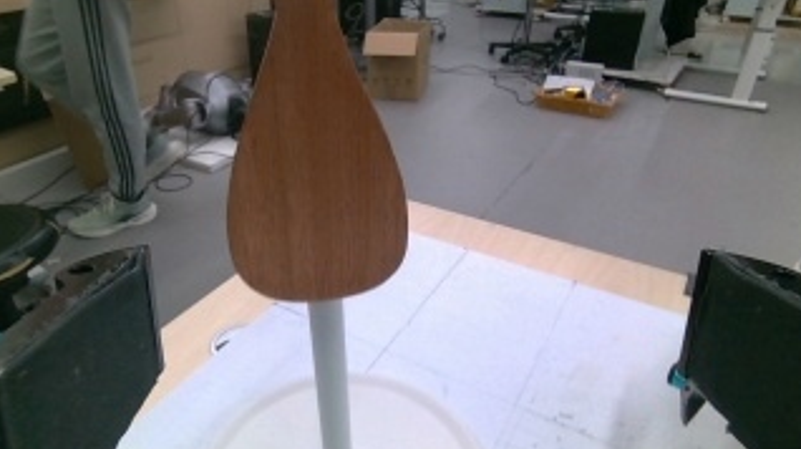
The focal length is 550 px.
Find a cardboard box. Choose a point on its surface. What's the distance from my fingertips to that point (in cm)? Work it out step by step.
Where the fingertips would meet: pixel (412, 276), depth ≈ 11.4 cm
Cardboard box: pixel (396, 49), depth ≈ 287.6 cm
Ahead = object depth − fingertip depth = 287.6 − 11.4 = 276.2 cm
Right of the fingertips ≈ 15.4 cm
Down from the fingertips ≈ -101.0 cm
Straight-line distance = √(ahead² + right² + down²) = √(276.2² + 15.4² + (-101.0)²) = 294.5 cm
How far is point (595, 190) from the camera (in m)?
2.109
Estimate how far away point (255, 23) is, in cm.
302.9
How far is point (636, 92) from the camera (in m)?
3.142
